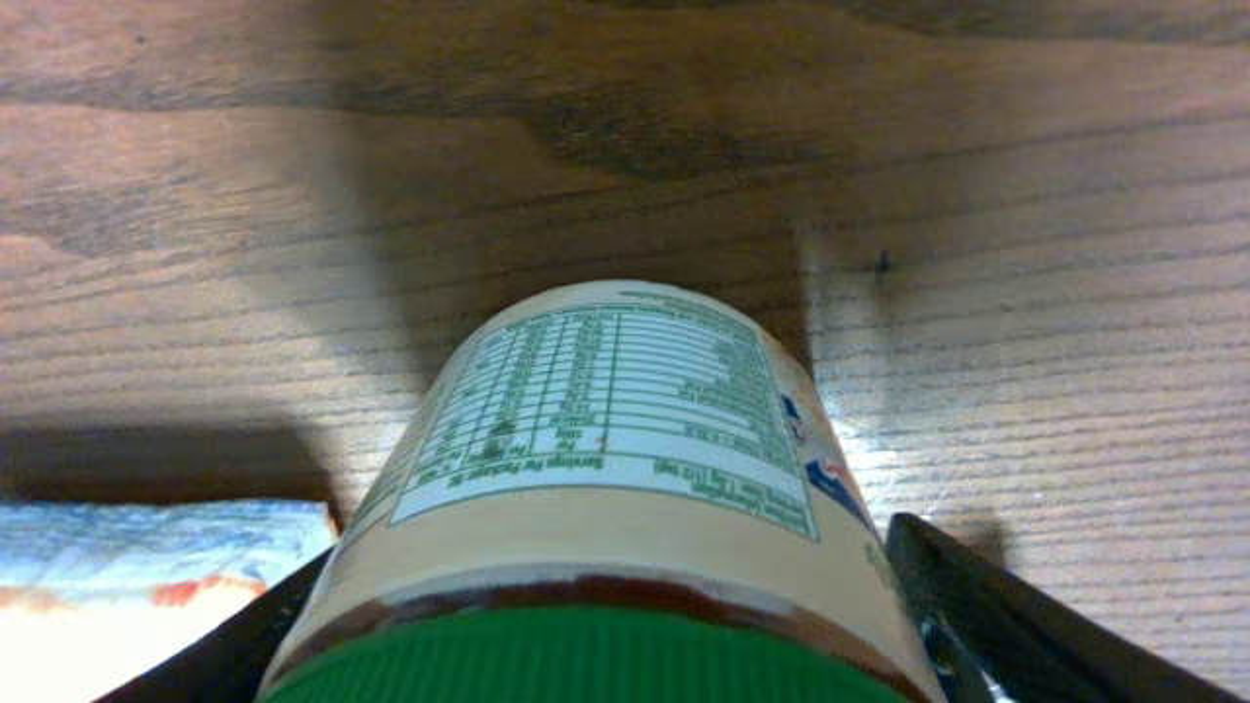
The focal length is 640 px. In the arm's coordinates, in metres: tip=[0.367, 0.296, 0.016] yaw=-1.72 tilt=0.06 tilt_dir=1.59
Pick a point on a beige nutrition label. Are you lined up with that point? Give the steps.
Beige nutrition label: pixel (608, 422)
Where the gripper would land: (627, 482)
Error right in the image: about -0.001 m
Error up in the image: about 0.037 m
Image right, in the arm's axes = (cos(yaw), sin(yaw)) = (cos(-1.72), sin(-1.72)) = (-0.149, -0.989)
Image up, in the arm's axes = (-sin(yaw), cos(yaw)) = (0.989, -0.149)
Move = error right * image right + error up * image up = -0.001 * (-0.149, -0.989) + 0.037 * (0.989, -0.149) = (0.037, -0.005) m
New position = tip + move = (0.367, 0.296) + (0.037, -0.005) = (0.404, 0.291) m
Distance to move = sqrt(0.037^2 + (-0.005)^2) = 0.037 m
Lined up (within 0.02 m)? 0.037 >= 0.02, so no
